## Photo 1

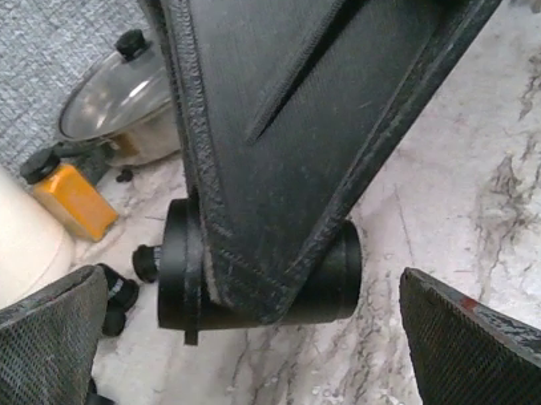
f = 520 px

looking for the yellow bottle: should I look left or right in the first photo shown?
left
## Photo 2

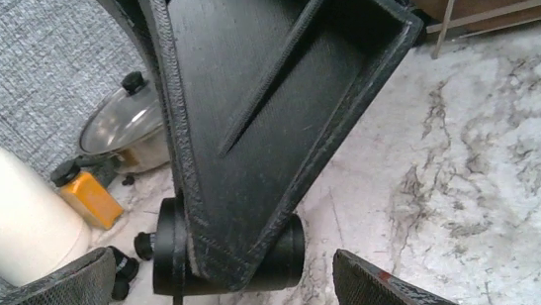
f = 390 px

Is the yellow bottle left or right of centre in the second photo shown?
left
